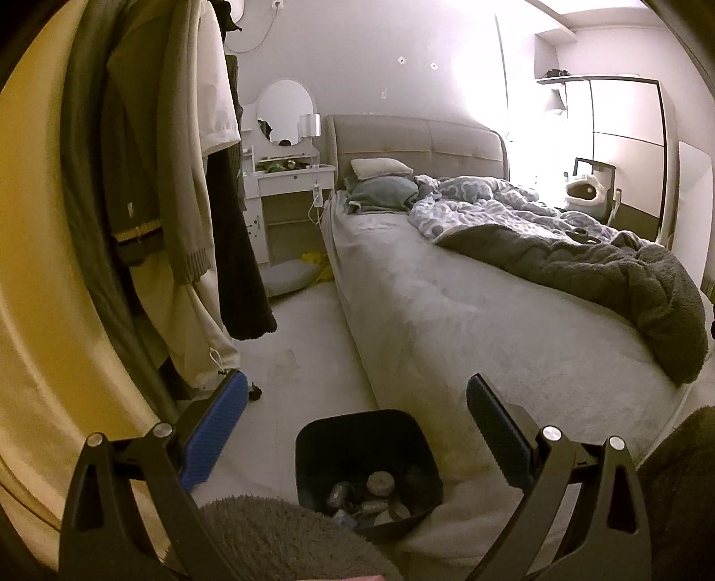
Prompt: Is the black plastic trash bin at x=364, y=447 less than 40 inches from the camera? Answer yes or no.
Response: Yes.

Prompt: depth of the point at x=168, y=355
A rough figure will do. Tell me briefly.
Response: It's 23 inches away.

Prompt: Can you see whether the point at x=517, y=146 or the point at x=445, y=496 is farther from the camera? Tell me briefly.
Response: The point at x=517, y=146 is more distant.

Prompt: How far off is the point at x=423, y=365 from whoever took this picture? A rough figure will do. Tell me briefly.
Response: About 17 inches from the camera.

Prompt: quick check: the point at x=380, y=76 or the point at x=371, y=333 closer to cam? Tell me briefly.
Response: The point at x=371, y=333, I think.

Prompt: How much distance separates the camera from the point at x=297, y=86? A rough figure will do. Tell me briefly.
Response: 60 inches, roughly.

